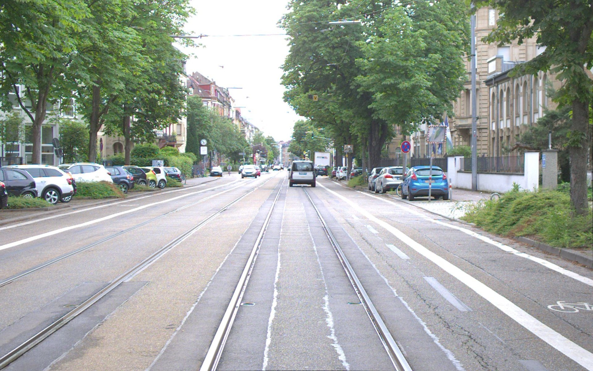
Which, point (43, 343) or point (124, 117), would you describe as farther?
point (124, 117)

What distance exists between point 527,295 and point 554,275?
111 inches

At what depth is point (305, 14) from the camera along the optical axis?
65.6 m

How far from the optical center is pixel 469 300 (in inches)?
478

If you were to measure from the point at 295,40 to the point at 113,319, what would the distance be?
64977 millimetres

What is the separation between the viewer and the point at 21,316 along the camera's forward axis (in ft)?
34.8

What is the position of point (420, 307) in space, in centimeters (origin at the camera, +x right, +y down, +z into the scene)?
(137, 136, 1152)

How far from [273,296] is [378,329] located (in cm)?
265

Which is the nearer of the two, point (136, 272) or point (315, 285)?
point (315, 285)

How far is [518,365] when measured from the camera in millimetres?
8155

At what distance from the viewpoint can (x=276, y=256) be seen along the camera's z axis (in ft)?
58.0

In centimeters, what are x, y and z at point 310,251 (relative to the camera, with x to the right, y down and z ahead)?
(28, 121, 1843)

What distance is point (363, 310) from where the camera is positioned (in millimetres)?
11134

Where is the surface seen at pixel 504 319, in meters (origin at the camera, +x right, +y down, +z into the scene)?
(2.13, 1.39, 10.75)

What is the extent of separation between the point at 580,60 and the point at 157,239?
904cm

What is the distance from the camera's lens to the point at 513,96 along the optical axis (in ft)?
255

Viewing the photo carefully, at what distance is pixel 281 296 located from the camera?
483 inches

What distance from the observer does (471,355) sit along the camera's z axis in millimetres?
8817

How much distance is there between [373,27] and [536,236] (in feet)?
147

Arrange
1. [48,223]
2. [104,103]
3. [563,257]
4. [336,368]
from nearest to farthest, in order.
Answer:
[336,368] < [563,257] < [48,223] < [104,103]

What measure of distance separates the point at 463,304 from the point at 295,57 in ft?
208

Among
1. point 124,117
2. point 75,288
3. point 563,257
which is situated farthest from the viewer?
point 124,117

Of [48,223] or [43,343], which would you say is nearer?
[43,343]
